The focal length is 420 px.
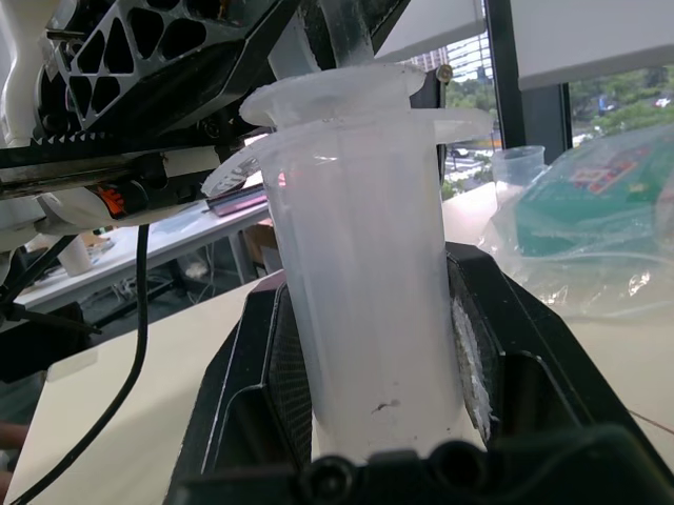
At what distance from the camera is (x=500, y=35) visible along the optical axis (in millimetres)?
803

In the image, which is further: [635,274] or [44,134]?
[635,274]

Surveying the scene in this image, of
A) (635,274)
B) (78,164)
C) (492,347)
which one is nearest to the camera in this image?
(492,347)

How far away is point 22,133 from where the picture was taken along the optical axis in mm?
120

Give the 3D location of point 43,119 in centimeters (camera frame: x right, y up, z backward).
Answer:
(-7.7, 3.6, -11.0)

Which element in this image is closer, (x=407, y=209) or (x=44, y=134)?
(x=407, y=209)

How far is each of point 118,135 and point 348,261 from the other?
5.9cm

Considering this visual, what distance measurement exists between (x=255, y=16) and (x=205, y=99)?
18 millimetres

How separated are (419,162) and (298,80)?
25mm

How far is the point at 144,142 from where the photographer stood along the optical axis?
0.309ft

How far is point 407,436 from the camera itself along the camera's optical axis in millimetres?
80

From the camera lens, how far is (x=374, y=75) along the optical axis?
0.071 m

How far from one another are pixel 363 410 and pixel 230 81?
0.221 ft

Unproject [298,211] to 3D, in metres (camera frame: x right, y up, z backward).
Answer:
(-0.006, 0.007, -0.075)

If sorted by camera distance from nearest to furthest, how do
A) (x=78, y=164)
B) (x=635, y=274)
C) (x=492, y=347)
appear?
1. (x=492, y=347)
2. (x=78, y=164)
3. (x=635, y=274)

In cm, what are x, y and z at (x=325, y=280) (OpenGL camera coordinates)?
(-0.1, -0.5, -7.6)

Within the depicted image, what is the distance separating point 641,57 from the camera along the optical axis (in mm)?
637

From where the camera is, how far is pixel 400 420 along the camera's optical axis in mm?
80

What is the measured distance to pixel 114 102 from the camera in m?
0.078

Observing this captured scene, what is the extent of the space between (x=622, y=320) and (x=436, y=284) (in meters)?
0.338

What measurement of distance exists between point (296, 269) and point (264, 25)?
43 mm

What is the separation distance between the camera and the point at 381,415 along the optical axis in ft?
0.260
